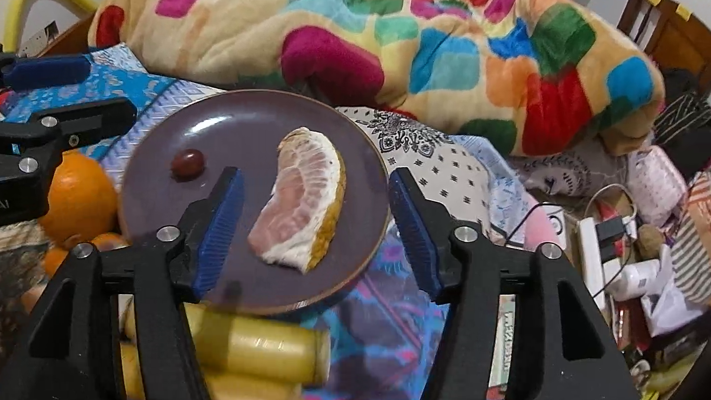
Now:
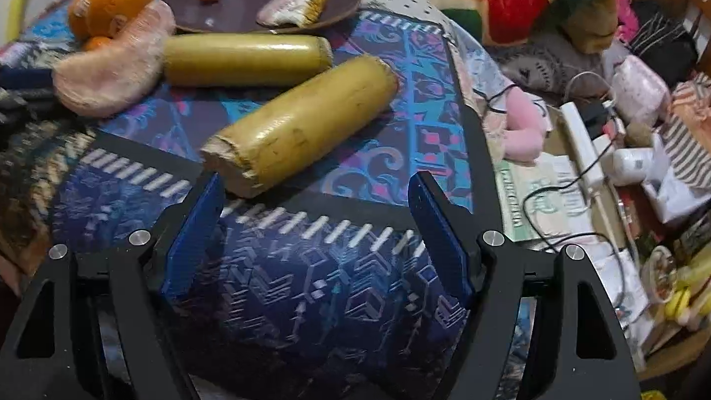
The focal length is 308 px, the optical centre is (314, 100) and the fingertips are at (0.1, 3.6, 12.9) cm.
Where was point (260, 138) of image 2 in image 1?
out of view
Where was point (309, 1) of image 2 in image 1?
[319, 231]
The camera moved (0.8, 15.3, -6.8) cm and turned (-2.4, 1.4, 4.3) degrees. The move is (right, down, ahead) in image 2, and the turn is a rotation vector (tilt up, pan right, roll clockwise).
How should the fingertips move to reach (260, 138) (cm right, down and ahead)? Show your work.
Same point in image 1: out of view, so can't triangulate
Depth by eye ≈ 12.8 cm
Right of the camera = (x - centre x) · depth / focal length = (260 - 314) · 12.8 / 308 = -2.2 cm
Down from the camera = (y - centre y) · depth / focal length = (138 - 100) · 12.8 / 308 = 1.6 cm
Offset = (right, down, depth) - fingertips = (-2.2, 1.6, 12.8) - (0.1, 3.6, 12.9) = (-2.3, -2.0, -0.1) cm
Between the fingers? no
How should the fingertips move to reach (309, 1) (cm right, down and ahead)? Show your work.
Same point in image 1: (319, 231)
Lens distortion: small
Without the rotation = (319, 231) rotated by (2.4, -1.4, -4.3) degrees = (321, 216)
Disparity in y = 216 - 1 = 215 px
Pixels from centre = 216 - 100 = 116 px
Depth = (focal length · move down - pixels from centre · move ahead) / disparity = (308 · 15.3 - 116 · (-6.8)) / 215 = (4712.4 - (-788.8)) / 215 = 5501.2 / 215 = 25.6 cm
Right of the camera ≈ -0.4 cm
Down from the camera ≈ -8.5 cm
Offset = (right, down, depth) - fingertips = (-0.4, -8.5, 25.6) - (0.1, 3.6, 12.9) = (-0.5, -12.1, 12.7) cm
Between the fingers? no
